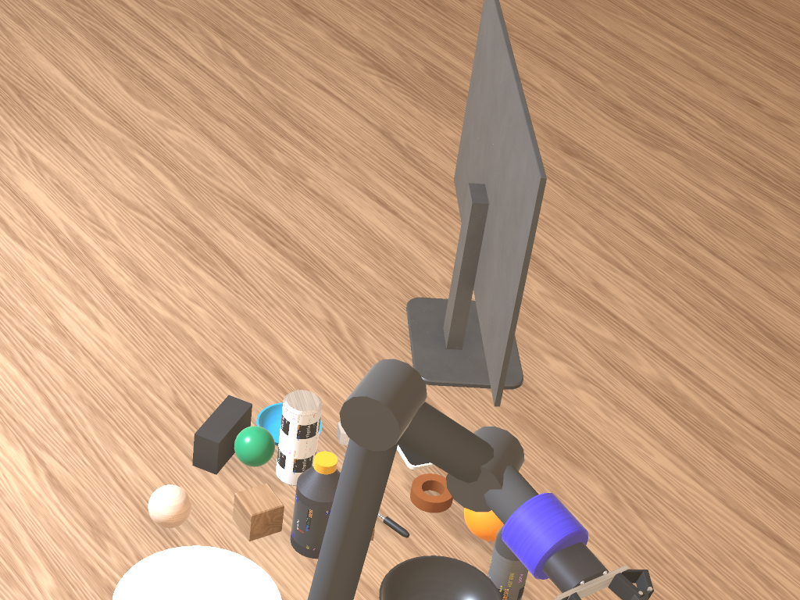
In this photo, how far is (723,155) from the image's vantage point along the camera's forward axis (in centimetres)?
316.0

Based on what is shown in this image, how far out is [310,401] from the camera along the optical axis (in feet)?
7.127

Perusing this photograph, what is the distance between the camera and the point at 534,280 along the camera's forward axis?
272.1 cm

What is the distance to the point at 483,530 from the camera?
7.058 feet

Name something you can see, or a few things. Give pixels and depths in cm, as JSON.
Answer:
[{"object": "block", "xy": [258, 512], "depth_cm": 210.8}]

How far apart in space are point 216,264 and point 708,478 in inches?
34.05

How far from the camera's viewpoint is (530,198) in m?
2.074

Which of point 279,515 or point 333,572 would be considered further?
point 279,515

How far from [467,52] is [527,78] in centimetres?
15.0

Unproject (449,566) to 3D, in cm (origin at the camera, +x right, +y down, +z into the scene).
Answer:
(6.4, 34.4, 208.7)

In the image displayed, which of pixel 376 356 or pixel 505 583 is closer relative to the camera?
pixel 505 583

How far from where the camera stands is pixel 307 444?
2186 millimetres

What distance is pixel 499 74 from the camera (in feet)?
7.718

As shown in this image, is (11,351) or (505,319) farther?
(11,351)

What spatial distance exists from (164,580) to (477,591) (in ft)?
1.311

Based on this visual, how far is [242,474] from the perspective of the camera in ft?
7.335

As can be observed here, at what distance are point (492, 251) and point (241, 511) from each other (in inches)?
20.67

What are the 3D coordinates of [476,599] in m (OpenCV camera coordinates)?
(0.098, 0.384, 2.070)
